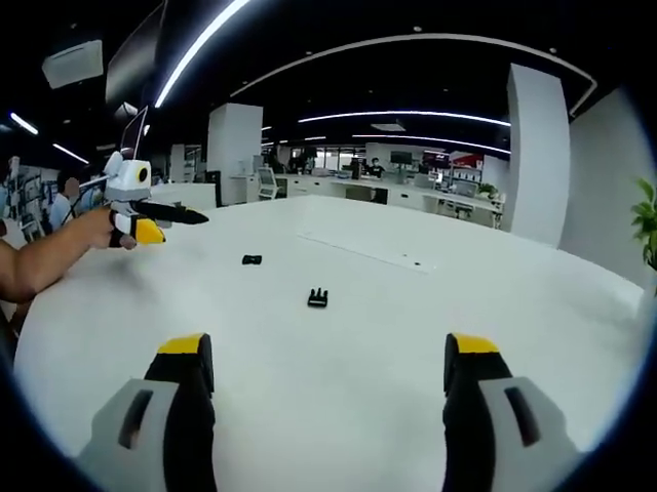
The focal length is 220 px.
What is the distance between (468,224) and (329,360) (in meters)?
0.745

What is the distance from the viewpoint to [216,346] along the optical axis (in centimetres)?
15.2

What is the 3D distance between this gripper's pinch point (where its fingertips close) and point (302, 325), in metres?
0.076

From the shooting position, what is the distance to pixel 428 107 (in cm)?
351.6

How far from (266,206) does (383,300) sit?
640mm

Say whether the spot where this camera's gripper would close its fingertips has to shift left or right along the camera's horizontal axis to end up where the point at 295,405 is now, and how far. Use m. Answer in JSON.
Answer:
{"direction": "left", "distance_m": 0.033}

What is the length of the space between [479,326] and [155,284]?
1.323ft

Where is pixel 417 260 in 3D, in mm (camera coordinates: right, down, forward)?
(151, 26, 346)

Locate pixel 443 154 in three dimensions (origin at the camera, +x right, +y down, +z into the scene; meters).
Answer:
(2.669, -2.111, 4.166)

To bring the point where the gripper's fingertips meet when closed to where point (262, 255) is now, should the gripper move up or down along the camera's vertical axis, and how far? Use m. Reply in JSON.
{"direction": "up", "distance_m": 0.039}

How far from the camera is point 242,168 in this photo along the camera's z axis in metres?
4.165

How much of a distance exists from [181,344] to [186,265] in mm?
258

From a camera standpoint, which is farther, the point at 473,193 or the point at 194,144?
the point at 194,144

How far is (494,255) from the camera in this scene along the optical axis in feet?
1.262

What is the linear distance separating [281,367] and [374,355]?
74 mm

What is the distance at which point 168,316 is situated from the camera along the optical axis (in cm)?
17.4

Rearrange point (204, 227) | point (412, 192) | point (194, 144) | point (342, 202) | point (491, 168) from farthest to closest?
1. point (194, 144)
2. point (491, 168)
3. point (412, 192)
4. point (342, 202)
5. point (204, 227)

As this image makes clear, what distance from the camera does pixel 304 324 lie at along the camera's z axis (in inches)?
7.63

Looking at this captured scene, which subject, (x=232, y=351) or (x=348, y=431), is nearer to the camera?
(x=348, y=431)

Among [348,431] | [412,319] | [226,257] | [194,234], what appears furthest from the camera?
[194,234]

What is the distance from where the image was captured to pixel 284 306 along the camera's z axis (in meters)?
0.217

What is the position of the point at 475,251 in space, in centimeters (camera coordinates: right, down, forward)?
(33.0, 1.3, 40.4)

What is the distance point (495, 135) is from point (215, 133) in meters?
6.853

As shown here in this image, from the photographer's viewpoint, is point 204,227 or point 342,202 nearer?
point 204,227

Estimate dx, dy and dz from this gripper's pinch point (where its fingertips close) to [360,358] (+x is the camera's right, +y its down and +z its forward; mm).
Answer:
(15, 35, 28)

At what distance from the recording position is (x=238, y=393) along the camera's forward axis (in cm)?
11.4

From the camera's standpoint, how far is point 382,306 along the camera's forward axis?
0.224m
